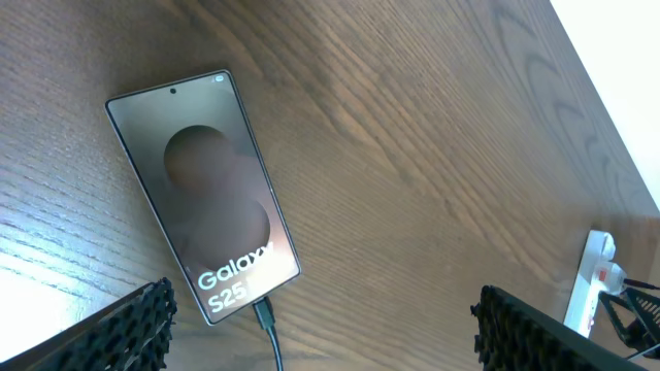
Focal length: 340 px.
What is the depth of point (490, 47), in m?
0.406
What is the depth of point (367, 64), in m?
0.304
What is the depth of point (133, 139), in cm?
19.9
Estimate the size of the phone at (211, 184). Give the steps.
Real span ≈ 16.0 cm
Edge pixels: (164, 85), (264, 294)
Apparent span = sqrt((264 - 164)^2 + (294 - 85)^2) = 232 px
